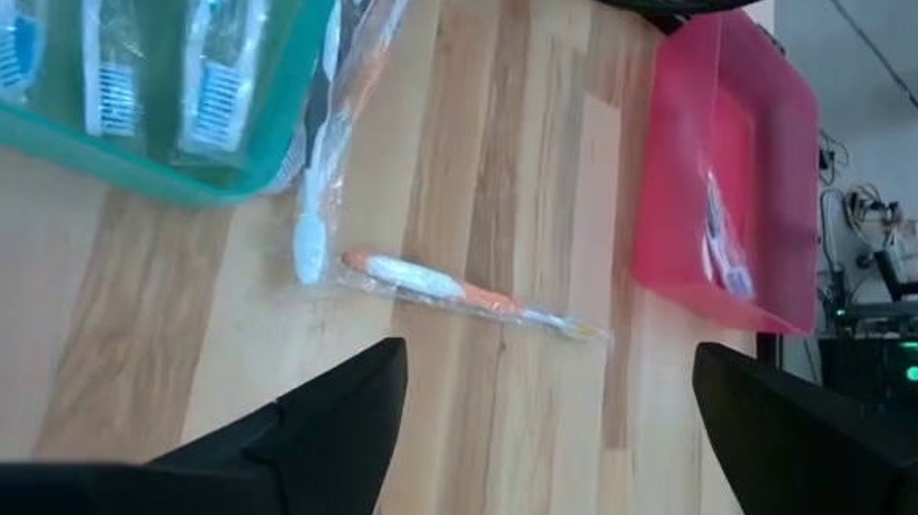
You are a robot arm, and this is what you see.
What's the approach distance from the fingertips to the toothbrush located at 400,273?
17.0cm

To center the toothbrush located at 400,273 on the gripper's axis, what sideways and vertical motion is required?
Left: 6.7cm, then down: 4.4cm

